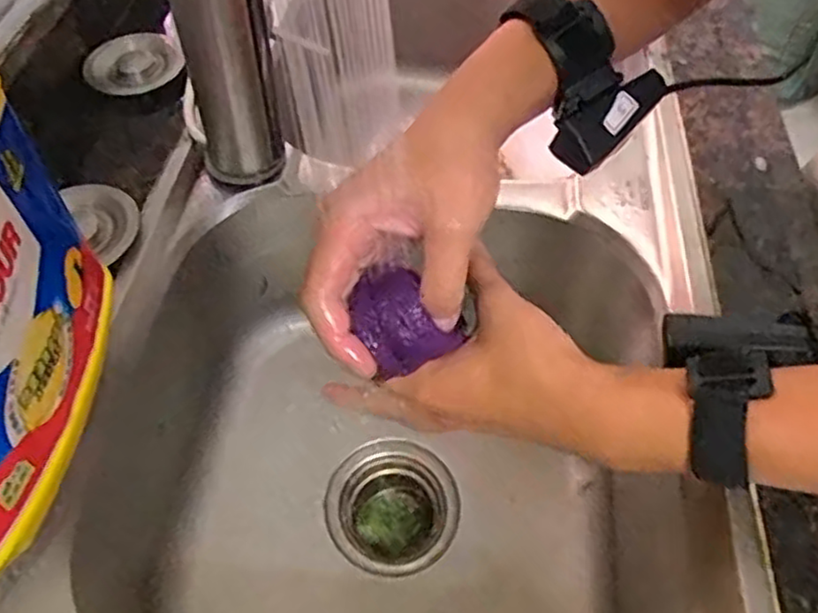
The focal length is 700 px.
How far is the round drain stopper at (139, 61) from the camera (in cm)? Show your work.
Edges: (84, 81), (180, 49)
Real size ≈ 9.0 cm
Size in the image = √((180 − 84)² + (81 − 49)²) = 101 px
Depth = focal length × real size / size in the image = 700 × 9.0 / 101 = 62.4 cm
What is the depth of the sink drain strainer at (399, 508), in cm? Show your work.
Edges: (391, 439), (391, 576)
Real size ≈ 11.8 cm
Size in the image = 576 − 439 = 137 px
Depth = focal length × real size / size in the image = 700 × 11.8 / 137 = 60.3 cm
